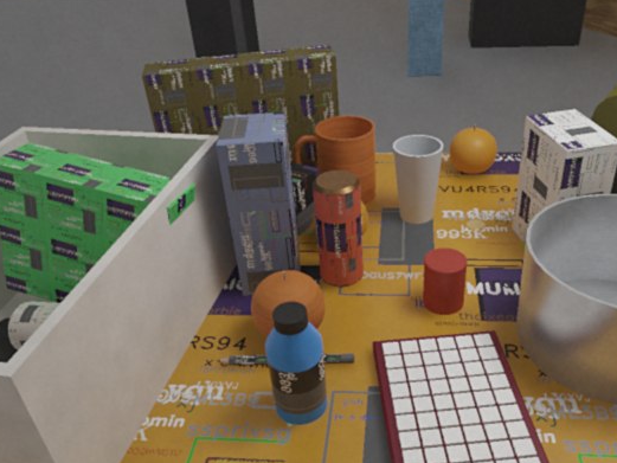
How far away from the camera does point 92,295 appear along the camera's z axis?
0.50 metres

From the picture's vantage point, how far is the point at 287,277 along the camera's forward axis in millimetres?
646

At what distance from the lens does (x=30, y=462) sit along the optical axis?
476mm

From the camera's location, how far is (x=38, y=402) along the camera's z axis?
44.6cm

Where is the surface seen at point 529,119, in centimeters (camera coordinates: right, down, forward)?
(26.3, -13.3, 72.3)

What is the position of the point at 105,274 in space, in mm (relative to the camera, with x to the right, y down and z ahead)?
(-166, 35, 518)

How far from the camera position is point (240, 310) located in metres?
0.72

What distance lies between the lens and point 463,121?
102.50 inches

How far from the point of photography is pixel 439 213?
863mm

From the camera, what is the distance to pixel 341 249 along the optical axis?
2.320 ft

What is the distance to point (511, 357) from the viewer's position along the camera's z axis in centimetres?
62.1

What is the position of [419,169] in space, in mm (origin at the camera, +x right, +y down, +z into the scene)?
(144, -79, 792)
